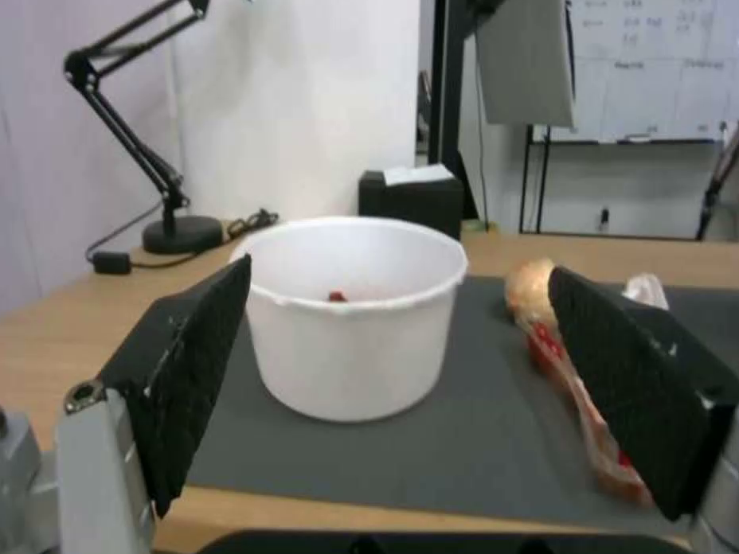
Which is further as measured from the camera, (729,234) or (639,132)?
(639,132)

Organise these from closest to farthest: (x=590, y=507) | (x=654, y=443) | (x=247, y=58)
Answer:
1. (x=654, y=443)
2. (x=590, y=507)
3. (x=247, y=58)

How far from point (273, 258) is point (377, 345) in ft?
0.629

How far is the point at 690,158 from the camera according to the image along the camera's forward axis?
2882 mm

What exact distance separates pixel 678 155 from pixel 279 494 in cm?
362.2

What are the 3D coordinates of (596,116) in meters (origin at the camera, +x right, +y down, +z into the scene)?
(1.643, -0.870, 2.790)

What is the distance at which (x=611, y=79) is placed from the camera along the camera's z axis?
8.987 feet

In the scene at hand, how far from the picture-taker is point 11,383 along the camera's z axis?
386 millimetres

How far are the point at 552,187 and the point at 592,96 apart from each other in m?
0.545

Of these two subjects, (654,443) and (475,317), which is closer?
(654,443)

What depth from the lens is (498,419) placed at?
0.341m

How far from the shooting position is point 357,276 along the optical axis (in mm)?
483

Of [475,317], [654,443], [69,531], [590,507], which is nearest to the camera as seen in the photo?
[69,531]

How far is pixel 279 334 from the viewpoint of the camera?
312 millimetres

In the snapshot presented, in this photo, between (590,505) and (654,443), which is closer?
(654,443)

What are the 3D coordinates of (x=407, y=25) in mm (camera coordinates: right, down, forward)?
(79, -393, 809)

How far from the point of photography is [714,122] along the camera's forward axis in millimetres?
2750

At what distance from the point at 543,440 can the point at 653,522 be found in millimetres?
82

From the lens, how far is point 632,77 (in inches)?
107.44

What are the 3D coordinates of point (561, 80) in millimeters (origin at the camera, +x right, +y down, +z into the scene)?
(820, -628, 1649)

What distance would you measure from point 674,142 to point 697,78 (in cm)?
34.3

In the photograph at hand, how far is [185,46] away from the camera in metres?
0.865

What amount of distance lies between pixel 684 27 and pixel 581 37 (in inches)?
26.40
